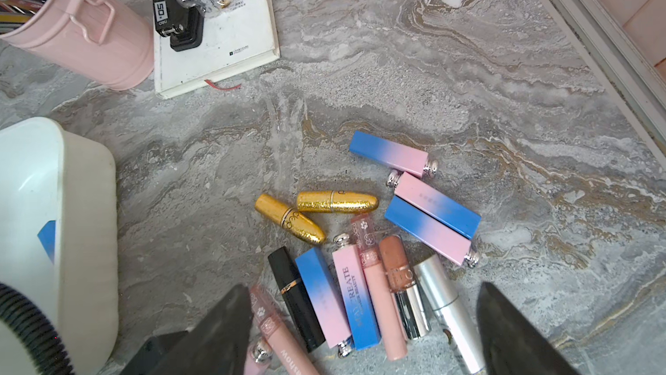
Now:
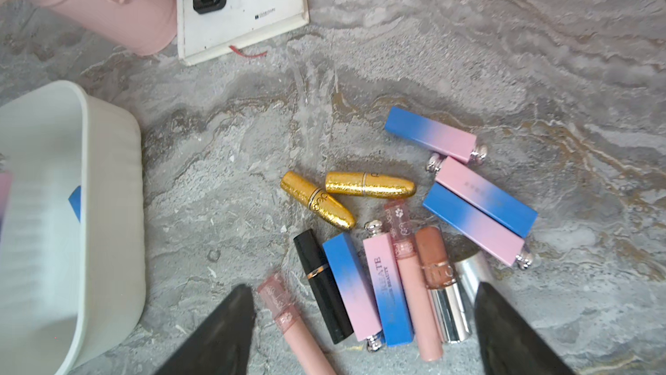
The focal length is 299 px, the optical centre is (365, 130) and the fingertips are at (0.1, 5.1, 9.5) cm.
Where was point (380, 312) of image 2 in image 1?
[349, 318]
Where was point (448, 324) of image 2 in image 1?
[410, 323]
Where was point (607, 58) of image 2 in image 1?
[531, 83]
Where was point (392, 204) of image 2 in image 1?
[358, 218]
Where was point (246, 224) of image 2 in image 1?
[222, 247]
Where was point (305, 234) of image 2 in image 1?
[279, 252]
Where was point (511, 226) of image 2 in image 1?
[461, 230]
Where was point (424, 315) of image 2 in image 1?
[389, 317]
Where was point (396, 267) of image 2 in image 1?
[363, 275]
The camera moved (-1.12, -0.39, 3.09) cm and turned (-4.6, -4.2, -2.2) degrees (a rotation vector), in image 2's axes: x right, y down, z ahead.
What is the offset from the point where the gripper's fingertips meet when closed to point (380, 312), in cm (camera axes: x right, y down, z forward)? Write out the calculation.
Match in image 1: (349, 318)
Lens distortion: small
With the camera's turn undone = (349, 318) rotated by (4.6, 4.2, 2.2) degrees = (365, 285)
Parallax in y = 285 − 312 = -27 px
Pixels from centre = 285 − 130 = 155 px
Depth = (focal length × move down − pixels from centre × move ahead) / parallax = (299 × (-0.39) − 155 × 3.09) / (-27) = (-116.61 − 478.95) / (-27) = -595.56 / (-27) = 22.1 cm
Right of the camera ≈ 1.1 cm
Down from the camera ≈ 12.5 cm
Offset = (right, down, depth) − fingertips = (1.1, 12.5, 22.1) − (0.1, 5.1, 9.5) = (1.0, 7.4, 12.6) cm
Between the fingers? no
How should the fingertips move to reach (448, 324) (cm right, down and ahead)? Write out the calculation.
Match in image 1: (410, 323)
Lens distortion: small
With the camera's turn undone = (410, 323) rotated by (4.6, 4.2, 2.2) degrees = (423, 295)
Parallax in y = 295 − 324 = -29 px
Pixels from centre = 295 − 130 = 165 px
Depth = (focal length × move down − pixels from centre × move ahead) / parallax = (299 × (-0.39) − 165 × 3.09) / (-29) = (-116.61 − 509.85) / (-29) = -626.46 / (-29) = 21.6 cm
Right of the camera ≈ 6.0 cm
Down from the camera ≈ 13.1 cm
Offset = (right, down, depth) − fingertips = (6.0, 13.1, 21.6) − (0.1, 5.1, 9.5) = (5.9, 8.0, 12.1) cm
Between the fingers? no
